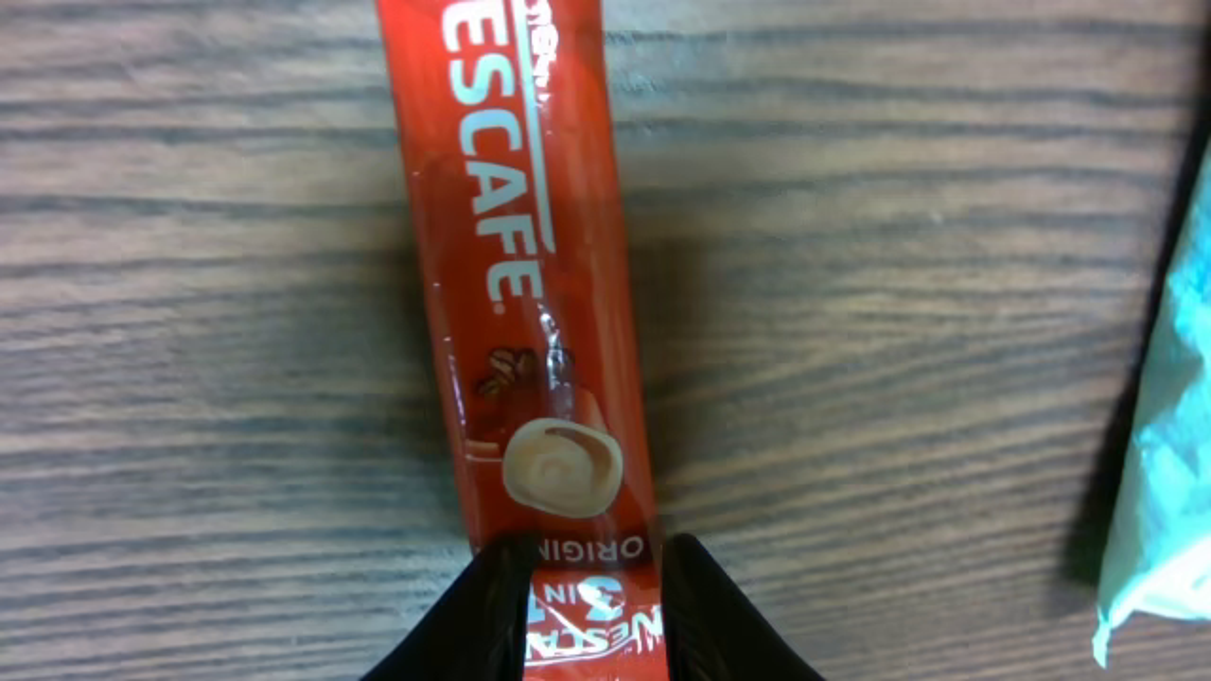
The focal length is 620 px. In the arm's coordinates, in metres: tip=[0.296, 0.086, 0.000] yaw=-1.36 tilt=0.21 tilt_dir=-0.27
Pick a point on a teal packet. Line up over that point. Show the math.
Teal packet: at (1158, 549)
Going straight down, the gripper lands at: (598, 563)
Gap right in the image ≈ 0.087 m
Gap up in the image ≈ 0.002 m
Image right, in the arm's axes = (cos(yaw), sin(yaw)) = (cos(-1.36), sin(-1.36)) = (0.209, -0.978)
Image up, in the arm's axes = (-sin(yaw), cos(yaw)) = (0.978, 0.209)
Move = gap right × image right + gap up × image up = 0.087 × (0.209, -0.978) + 0.002 × (0.978, 0.209) = (0.020, -0.085) m
Target = tip + move = (0.296, 0.086) + (0.020, -0.085) = (0.316, 0.001) m
Length of the move = √(0.020² + (-0.085)²) = 0.087 m
Lined up before moving (within 0.02 m)? 0.087 ≥ 0.02, so no
